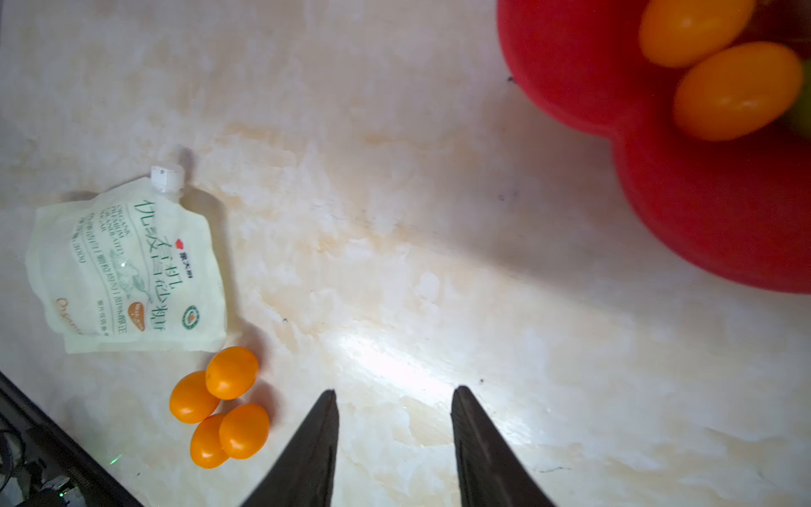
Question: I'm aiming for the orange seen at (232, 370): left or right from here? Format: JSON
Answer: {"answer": "left"}

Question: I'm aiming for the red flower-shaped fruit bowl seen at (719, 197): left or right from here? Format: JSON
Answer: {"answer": "right"}

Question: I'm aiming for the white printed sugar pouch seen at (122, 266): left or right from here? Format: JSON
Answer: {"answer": "left"}

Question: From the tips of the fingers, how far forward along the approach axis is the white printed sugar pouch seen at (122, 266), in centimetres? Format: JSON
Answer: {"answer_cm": 15.4}

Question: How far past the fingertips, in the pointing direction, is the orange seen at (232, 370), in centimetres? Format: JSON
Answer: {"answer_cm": 7.6}

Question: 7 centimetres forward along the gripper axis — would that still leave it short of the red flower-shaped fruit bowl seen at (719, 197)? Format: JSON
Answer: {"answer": false}

